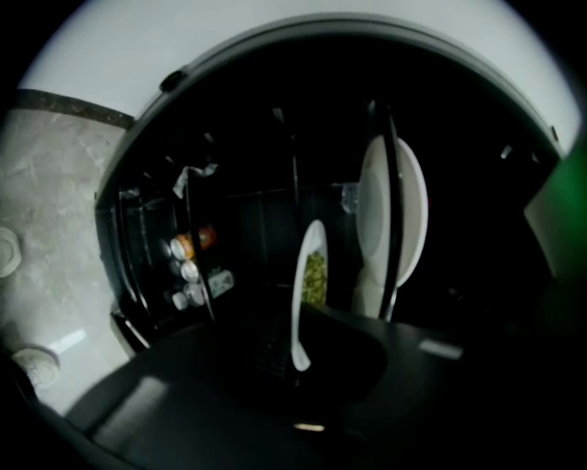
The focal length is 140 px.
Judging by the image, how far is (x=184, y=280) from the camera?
294 millimetres

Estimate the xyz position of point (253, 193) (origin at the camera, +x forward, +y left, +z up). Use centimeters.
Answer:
(33.1, 10.4, 10.6)

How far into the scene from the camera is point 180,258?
27.1 cm

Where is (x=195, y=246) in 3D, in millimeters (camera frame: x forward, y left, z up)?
(161, 132, -15)

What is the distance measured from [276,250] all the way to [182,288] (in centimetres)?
26.7

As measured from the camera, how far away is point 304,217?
0.989 feet

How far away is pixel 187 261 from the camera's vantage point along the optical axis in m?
0.278

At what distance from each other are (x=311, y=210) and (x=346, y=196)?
0.258 ft

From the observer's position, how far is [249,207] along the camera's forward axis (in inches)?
13.59

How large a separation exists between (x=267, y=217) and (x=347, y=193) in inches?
7.59

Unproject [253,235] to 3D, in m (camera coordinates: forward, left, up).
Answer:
(0.359, 0.110, 0.000)

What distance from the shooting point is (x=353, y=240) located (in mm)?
292

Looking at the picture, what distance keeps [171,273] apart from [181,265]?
0.063 metres

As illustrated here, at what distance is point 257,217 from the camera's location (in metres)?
0.344

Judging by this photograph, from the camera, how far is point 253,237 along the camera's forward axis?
14.16 inches

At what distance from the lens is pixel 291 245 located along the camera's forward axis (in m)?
0.336
